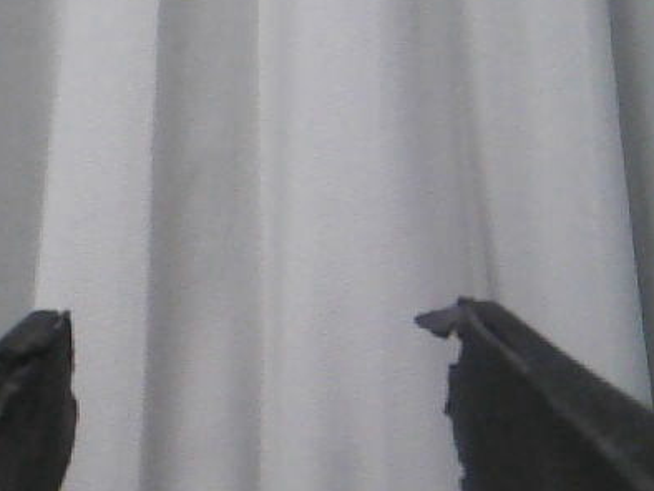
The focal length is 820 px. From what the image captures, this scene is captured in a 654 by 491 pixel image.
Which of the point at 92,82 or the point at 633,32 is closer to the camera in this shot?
the point at 92,82

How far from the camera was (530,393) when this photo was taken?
3.69 inches

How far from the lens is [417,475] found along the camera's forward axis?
2.107ft

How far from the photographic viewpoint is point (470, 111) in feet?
2.169

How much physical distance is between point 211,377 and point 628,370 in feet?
1.048

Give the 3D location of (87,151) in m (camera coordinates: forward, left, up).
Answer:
(0.616, 0.185, 0.072)

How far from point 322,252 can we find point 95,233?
0.577ft

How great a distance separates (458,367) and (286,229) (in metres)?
0.526

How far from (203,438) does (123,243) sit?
164mm

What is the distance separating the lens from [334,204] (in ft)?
2.089

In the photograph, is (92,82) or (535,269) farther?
(535,269)

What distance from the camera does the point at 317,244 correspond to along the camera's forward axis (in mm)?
640

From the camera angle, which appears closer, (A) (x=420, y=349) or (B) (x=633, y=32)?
(A) (x=420, y=349)

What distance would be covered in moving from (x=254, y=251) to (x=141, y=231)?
0.093 m

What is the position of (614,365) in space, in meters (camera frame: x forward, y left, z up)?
(0.661, -0.218, -0.090)

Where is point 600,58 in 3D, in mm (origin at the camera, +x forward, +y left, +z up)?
(648, -212, 146)

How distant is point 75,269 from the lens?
61.7 cm

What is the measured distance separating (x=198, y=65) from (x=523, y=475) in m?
0.582

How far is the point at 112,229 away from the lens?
617 mm

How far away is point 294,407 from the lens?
2.124ft

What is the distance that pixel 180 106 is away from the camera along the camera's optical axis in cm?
63.2
